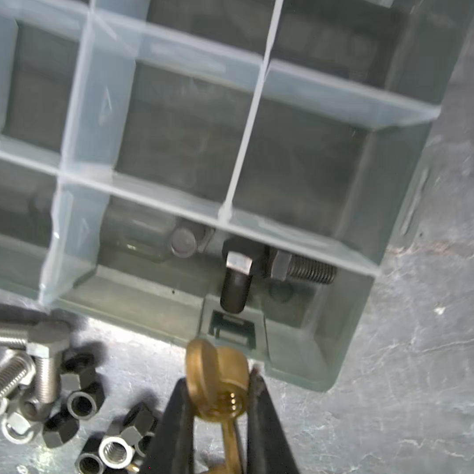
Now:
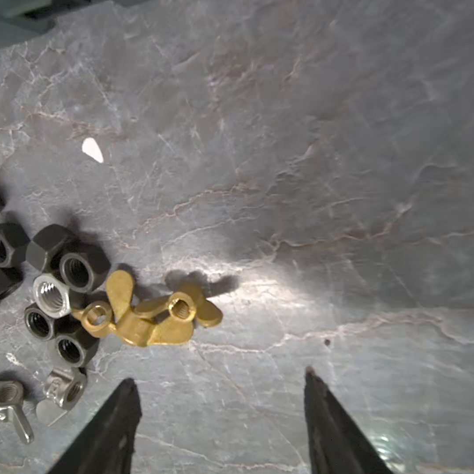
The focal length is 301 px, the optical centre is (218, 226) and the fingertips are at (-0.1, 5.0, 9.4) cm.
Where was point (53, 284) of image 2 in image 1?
[124, 445]
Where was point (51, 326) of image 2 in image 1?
[101, 470]
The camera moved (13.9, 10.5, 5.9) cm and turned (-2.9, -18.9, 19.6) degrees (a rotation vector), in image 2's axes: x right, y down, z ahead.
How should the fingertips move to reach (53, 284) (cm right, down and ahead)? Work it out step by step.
Same point in image 1: (124, 445)
Lens distortion: small
Corrected for the turn = (124, 445) rotated by (2.9, 18.9, -19.6) degrees = (298, 423)
Disparity in x = 298 - 53 = 245 px
Pixels from centre = 298 - 218 = 80 px
Depth = (focal length · move right - pixels from centre · move ahead) / disparity = (301 · 13.9 - 80 · 5.9) / 245 = (4183.9 - 472) / 245 = 3711.9 / 245 = 15.2 cm
Right of the camera ≈ -8.4 cm
Down from the camera ≈ 2.7 cm
Offset = (right, down, depth) - fingertips = (-8.4, 2.7, 15.2) - (-0.1, 5.0, 9.4) = (-8.3, -2.3, 5.8) cm
Between the fingers? no
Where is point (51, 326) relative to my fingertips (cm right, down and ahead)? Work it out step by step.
Same point in image 1: (101, 470)
Lens distortion: small
Corrected for the turn = (101, 470) rotated by (2.9, 18.9, -19.6) degrees = (285, 447)
Disparity in x = 285 - 51 = 234 px
Pixels from centre = 285 - 218 = 67 px
Depth = (focal length · move right - pixels from centre · move ahead) / disparity = (301 · 13.9 - 67 · 5.9) / 234 = (4183.9 - 395.3) / 234 = 3788.6 / 234 = 16.2 cm
Right of the camera ≈ -9.1 cm
Down from the camera ≈ 5.1 cm
Offset = (right, down, depth) - fingertips = (-9.1, 5.1, 16.2) - (-0.1, 5.0, 9.4) = (-9.0, 0.1, 6.8) cm
Between the fingers? no
